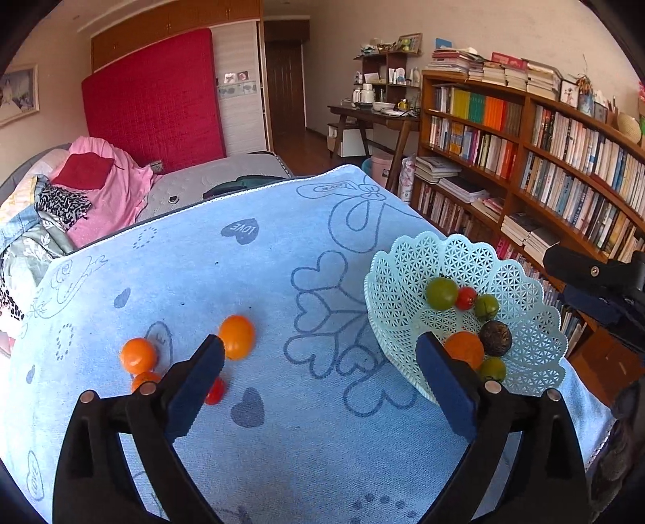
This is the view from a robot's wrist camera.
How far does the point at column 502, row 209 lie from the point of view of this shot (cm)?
103.0

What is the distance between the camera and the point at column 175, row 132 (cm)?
218.3

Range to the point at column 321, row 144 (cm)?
362.9

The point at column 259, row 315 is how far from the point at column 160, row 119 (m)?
3.020

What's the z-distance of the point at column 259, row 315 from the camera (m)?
0.254

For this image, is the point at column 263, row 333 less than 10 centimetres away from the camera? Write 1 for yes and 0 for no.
0

